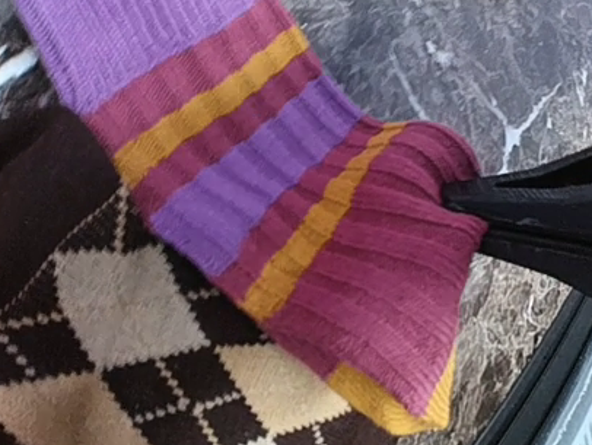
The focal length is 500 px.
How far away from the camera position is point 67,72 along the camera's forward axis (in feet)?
0.379

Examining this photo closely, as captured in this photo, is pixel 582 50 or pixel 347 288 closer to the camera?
pixel 347 288

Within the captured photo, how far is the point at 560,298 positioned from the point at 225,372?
0.232 metres

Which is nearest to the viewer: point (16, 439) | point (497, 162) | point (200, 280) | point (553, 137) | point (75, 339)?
point (16, 439)

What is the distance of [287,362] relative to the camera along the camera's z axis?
6.08 inches

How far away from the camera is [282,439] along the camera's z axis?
0.150 meters

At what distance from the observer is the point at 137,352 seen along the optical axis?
0.129 meters

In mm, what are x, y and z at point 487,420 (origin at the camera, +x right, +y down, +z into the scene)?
(95, 100, 225)

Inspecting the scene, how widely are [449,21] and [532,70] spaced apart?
3.57 inches

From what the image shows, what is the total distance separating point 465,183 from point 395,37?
10.2cm

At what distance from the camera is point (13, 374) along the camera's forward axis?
0.103 m

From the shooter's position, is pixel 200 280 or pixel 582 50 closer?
pixel 200 280

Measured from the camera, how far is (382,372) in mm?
117

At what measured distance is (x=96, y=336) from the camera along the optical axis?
122 millimetres

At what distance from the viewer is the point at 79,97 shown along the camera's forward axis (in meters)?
0.119

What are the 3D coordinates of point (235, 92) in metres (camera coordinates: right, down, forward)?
(-0.018, -0.039, 0.145)

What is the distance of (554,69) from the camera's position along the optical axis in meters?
0.315

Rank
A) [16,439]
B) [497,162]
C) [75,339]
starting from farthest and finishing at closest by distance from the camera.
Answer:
[497,162], [75,339], [16,439]

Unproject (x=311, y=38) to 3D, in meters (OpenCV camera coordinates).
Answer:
(0.005, -0.070, 0.182)

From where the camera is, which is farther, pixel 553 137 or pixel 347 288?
pixel 553 137

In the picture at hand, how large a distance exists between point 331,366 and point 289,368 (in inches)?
1.31

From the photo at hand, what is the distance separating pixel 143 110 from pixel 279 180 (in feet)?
0.146

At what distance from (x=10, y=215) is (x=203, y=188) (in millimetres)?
53
